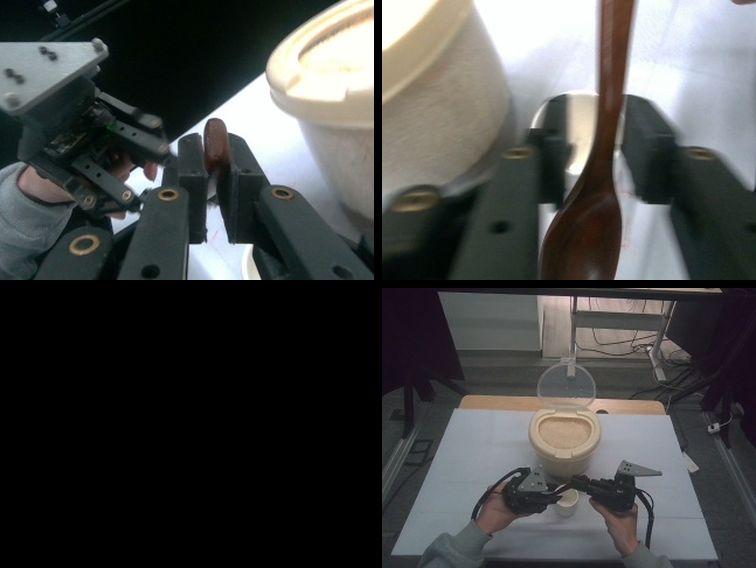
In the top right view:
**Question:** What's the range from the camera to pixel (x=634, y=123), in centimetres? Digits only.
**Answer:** 10

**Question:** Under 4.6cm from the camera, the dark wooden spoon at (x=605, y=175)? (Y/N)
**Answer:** N

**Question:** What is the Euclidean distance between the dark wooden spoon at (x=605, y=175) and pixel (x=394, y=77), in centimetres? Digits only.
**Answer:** 10

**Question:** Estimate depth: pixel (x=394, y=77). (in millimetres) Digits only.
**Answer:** 112

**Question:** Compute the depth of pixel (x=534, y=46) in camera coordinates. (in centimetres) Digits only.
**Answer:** 30

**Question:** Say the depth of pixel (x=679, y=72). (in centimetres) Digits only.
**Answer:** 26

